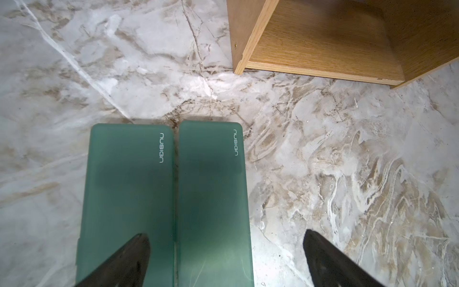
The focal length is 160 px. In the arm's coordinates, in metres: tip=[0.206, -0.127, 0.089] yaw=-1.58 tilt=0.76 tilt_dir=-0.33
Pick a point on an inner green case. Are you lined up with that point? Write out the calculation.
Inner green case: at (214, 246)
Where the gripper would land if it went straight down: (209, 223)
Offset right in the picture ≈ 0.004 m
Offset up in the picture ≈ -0.019 m
Picture right, in the arm's axes = (cos(yaw), sin(yaw)) = (cos(-1.58), sin(-1.58)) = (-0.009, -1.000)
Picture up, in the arm's axes = (-sin(yaw), cos(yaw)) = (1.000, -0.009)
Move = offset right · picture right + offset up · picture up = 0.004 · (-0.009, -1.000) + (-0.019) · (1.000, -0.009) = (-0.019, -0.004) m
Goal = tip + move = (0.206, -0.127) + (-0.019, -0.004) = (0.187, -0.131) m
Distance to move = √((-0.019)² + (-0.004)²) = 0.019 m
Lined up (within 0.02 m)? 0.019 < 0.02, so yes
